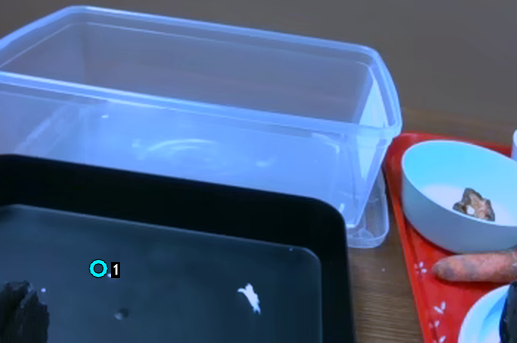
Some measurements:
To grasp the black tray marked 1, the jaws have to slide left.
